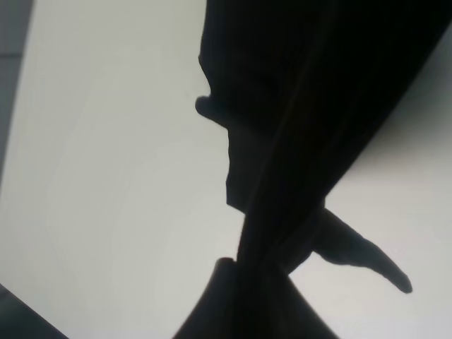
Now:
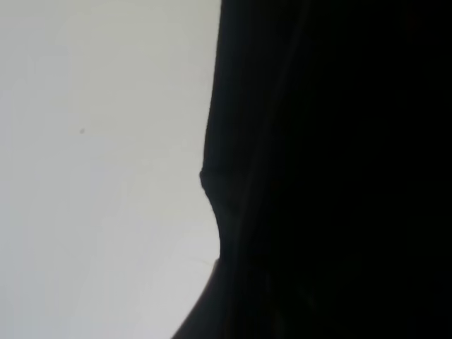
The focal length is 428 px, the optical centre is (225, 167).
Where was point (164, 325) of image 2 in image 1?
[237, 220]
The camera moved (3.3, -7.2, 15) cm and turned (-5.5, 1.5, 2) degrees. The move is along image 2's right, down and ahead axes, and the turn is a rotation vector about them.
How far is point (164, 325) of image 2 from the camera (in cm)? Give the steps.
In image 1: (237, 220)
Lens distortion: small
With the camera's turn undone = (237, 220) rotated by (5.5, -1.5, -2) degrees = (227, 178)
Disparity in y = 178 − 325 = -147 px
Pixels from centre = 178 − 167 = 11 px
Depth = (focal length × move down − pixels from centre × move ahead) / disparity = (428 × (-7.2) − 11 × 15) / (-147) = (-3081.6 − 165) / (-147) = -3246.6 / (-147) = 22.1 cm
